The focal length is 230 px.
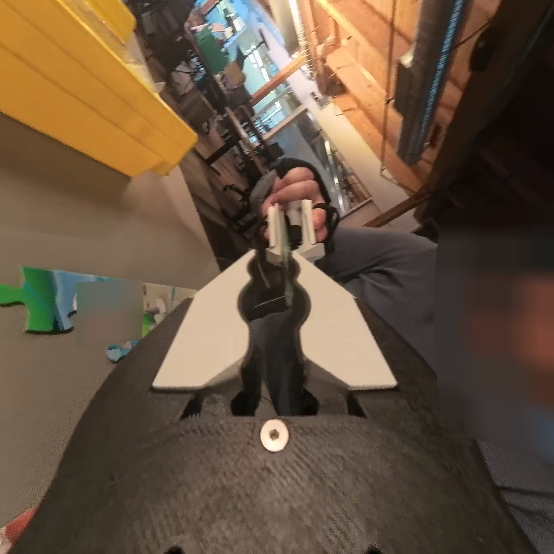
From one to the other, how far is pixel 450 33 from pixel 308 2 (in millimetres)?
4023

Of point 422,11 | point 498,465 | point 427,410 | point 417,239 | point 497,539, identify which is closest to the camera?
point 497,539

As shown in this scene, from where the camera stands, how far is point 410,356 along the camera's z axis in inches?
2.84

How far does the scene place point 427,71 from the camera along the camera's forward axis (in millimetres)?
2457

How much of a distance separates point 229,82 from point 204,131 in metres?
0.824

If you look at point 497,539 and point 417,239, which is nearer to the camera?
point 497,539

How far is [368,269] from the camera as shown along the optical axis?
1.431 ft

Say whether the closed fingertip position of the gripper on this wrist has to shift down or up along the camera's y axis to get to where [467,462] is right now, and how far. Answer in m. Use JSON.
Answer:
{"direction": "down", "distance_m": 0.055}

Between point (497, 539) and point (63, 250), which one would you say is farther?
point (63, 250)

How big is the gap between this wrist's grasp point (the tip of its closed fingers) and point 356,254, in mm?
331

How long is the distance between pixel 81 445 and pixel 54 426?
108 millimetres

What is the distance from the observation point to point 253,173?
113.17 inches

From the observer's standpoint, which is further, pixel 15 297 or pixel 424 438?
pixel 15 297

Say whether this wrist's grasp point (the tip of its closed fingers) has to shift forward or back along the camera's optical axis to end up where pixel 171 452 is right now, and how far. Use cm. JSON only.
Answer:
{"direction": "back", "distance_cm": 10.5}

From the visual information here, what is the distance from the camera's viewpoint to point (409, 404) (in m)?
0.060

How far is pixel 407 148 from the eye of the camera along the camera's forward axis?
3627mm

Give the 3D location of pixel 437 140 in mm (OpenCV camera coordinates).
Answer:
(2854, -2428, 4131)

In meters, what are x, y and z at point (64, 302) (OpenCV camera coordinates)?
(-0.142, 0.017, 0.155)

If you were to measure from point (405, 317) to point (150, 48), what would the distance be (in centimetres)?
507.3

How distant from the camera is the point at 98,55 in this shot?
17.6cm

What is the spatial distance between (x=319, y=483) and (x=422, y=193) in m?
5.478

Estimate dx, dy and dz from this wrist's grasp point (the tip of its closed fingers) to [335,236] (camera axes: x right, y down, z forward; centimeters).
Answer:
(11.5, -6.5, 30.8)

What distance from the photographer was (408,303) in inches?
14.15

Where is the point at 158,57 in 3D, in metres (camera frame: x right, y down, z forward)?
(-1.758, -3.257, 3.450)

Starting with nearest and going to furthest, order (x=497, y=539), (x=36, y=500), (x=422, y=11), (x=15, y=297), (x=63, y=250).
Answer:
(x=497, y=539)
(x=36, y=500)
(x=15, y=297)
(x=63, y=250)
(x=422, y=11)

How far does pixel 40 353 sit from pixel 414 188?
5.997 m

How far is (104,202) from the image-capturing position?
0.236 metres
